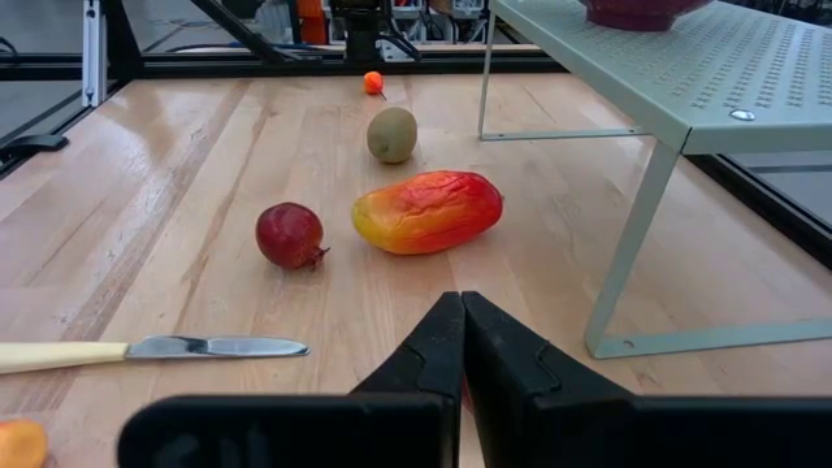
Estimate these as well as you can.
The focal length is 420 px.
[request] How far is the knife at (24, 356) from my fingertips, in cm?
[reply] 28.5
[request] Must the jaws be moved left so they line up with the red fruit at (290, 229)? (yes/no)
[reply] yes
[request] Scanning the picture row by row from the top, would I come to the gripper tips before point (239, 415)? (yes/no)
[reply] yes
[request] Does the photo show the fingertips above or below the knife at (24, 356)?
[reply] above
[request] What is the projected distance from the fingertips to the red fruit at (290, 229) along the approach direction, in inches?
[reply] 7.4
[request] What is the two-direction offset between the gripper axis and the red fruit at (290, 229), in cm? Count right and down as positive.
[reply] (-10.3, 4.7)
